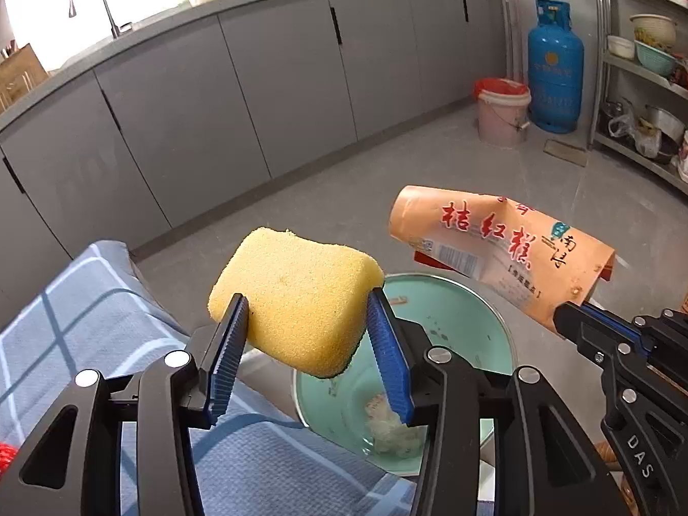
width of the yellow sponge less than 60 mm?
yes
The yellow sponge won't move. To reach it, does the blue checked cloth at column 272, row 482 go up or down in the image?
up
